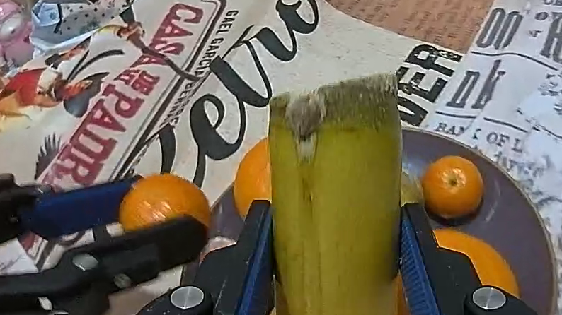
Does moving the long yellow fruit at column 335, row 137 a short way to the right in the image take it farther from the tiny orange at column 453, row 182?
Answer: No
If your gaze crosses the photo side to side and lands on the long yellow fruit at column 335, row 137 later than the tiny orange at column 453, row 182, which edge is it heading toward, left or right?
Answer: Left
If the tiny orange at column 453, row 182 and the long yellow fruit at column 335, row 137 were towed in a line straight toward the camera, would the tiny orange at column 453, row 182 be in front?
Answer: No
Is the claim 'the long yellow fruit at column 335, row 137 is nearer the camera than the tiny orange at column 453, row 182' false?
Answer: No
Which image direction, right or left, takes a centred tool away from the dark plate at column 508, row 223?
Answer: Left
